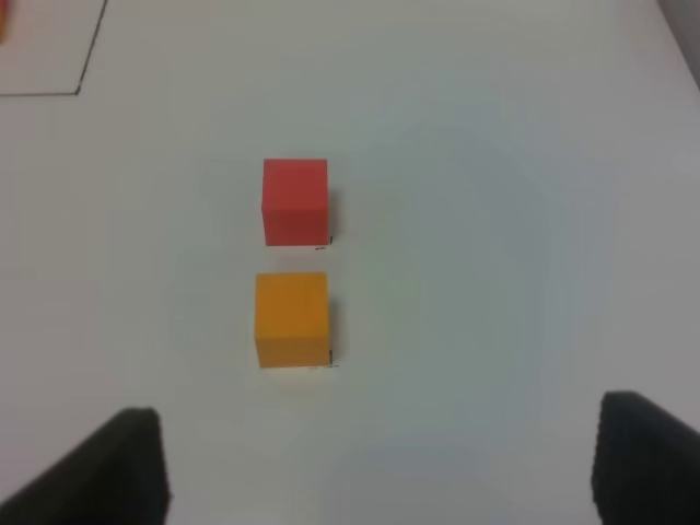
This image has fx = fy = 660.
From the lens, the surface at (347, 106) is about 20.5 inches away.
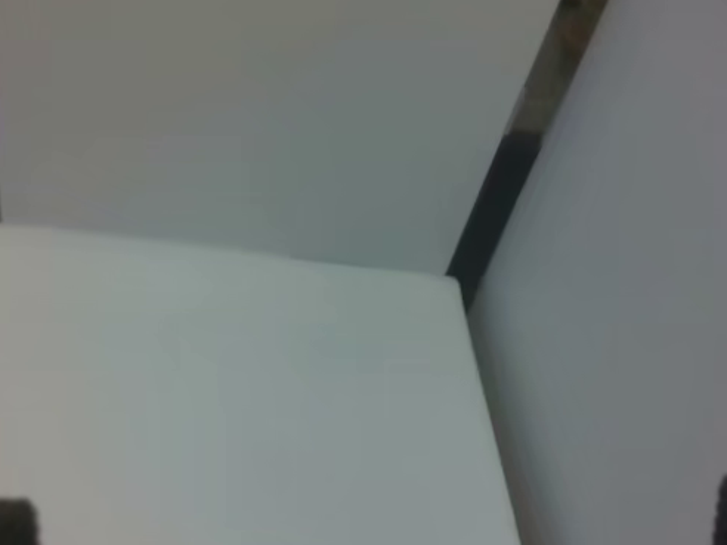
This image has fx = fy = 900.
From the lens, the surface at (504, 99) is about 28.9 inches away.
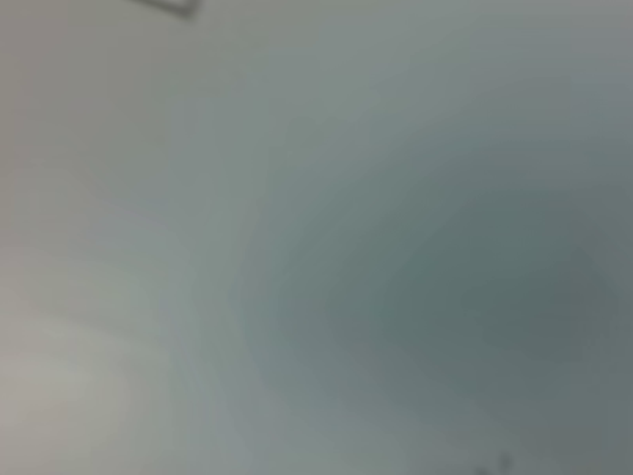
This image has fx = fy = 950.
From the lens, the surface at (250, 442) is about 15.1 inches away.
